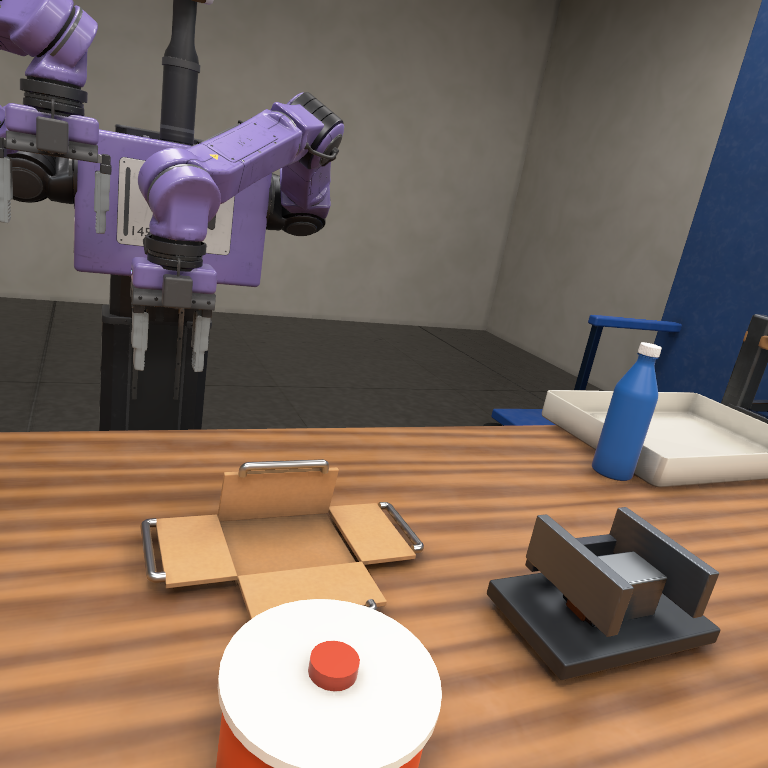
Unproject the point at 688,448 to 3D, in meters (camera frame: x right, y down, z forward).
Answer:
(0.638, 0.135, 1.293)

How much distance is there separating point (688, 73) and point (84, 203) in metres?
4.314

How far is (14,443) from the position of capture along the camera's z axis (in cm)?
84.6

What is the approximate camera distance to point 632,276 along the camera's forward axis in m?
4.472

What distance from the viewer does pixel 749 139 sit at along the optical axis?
7.986 ft

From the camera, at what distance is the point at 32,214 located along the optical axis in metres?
4.225

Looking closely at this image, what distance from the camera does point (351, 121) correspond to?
4.872 metres

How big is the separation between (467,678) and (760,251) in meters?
2.407

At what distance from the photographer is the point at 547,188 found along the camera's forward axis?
5320mm

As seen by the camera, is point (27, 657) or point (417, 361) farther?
point (417, 361)

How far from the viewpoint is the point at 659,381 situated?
2.794 meters

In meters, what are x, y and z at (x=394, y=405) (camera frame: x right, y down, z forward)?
(0.061, 0.125, 3.580)

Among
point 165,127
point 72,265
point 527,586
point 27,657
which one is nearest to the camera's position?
point 27,657

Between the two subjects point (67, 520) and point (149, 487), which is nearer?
point (67, 520)

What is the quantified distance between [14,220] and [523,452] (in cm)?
431.1

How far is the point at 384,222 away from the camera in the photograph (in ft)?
17.324

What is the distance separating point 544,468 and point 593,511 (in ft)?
0.467

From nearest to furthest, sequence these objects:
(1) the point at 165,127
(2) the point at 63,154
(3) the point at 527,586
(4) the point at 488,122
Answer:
(3) the point at 527,586, (2) the point at 63,154, (1) the point at 165,127, (4) the point at 488,122

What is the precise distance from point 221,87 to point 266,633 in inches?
185.11

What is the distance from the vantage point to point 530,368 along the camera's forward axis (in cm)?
495.9

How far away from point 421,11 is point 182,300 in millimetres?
4967

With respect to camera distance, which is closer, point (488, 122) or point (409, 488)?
point (409, 488)

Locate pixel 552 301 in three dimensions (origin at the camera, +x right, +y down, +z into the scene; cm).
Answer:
(143.0, -70.0, 523.5)
